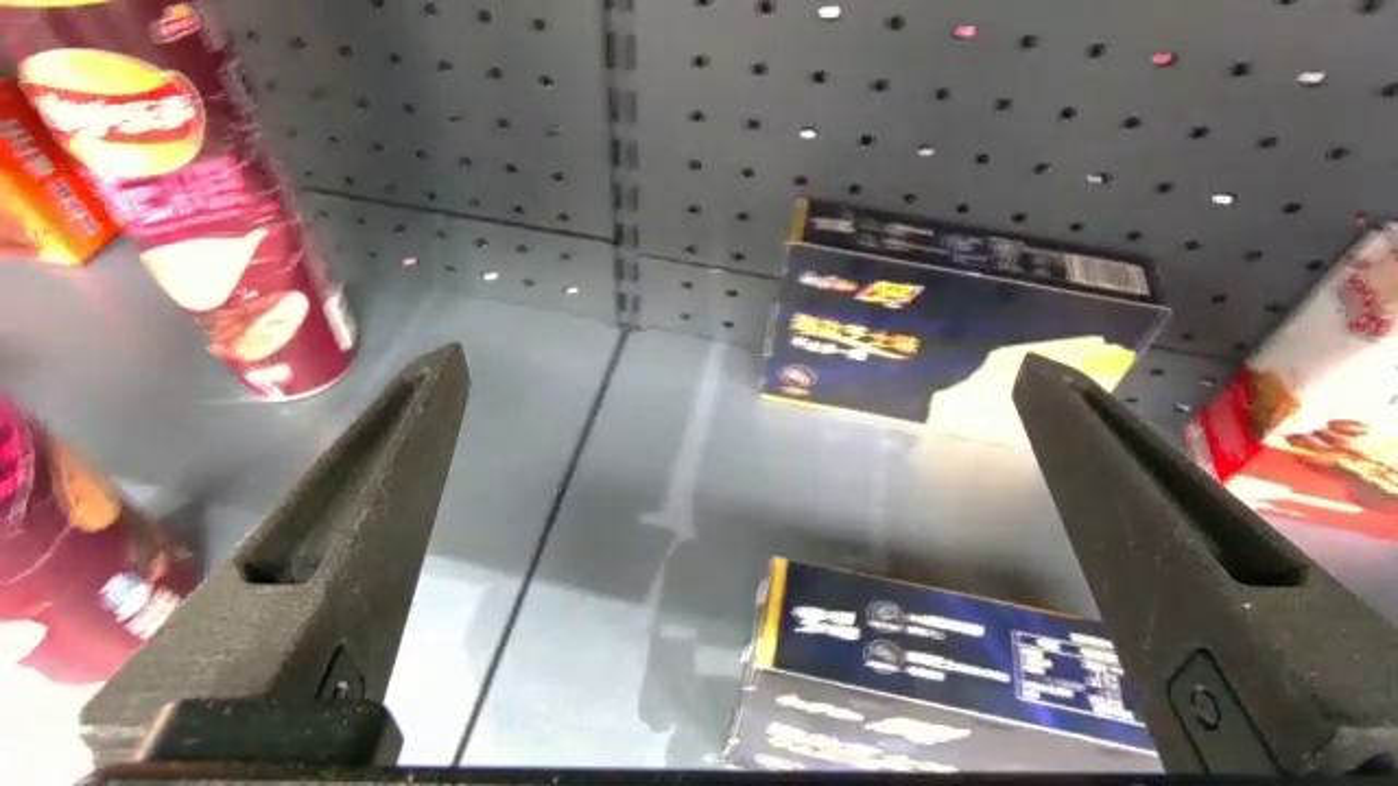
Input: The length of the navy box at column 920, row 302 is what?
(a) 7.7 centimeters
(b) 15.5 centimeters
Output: b
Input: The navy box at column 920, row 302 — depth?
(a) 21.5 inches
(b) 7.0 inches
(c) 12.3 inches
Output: c
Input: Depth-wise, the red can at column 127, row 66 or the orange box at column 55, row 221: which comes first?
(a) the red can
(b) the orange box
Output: a
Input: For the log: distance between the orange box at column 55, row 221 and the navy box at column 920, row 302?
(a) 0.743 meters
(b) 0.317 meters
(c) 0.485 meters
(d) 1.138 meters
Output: c
